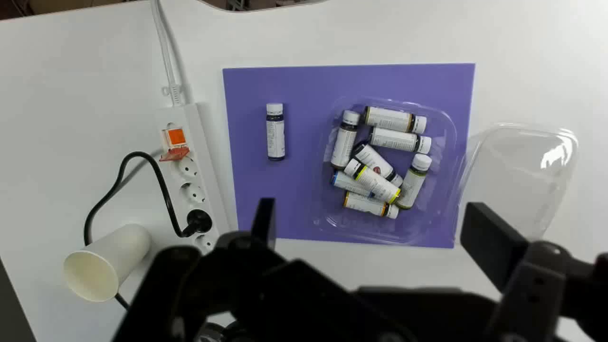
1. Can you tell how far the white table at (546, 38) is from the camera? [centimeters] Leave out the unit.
40.9
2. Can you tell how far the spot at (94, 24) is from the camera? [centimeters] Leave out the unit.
49.1
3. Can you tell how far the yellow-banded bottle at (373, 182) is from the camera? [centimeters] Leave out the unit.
45.4
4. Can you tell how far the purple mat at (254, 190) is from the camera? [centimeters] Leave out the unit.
53.3
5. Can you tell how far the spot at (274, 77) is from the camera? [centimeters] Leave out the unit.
47.3
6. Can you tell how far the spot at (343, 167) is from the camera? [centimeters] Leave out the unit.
47.1
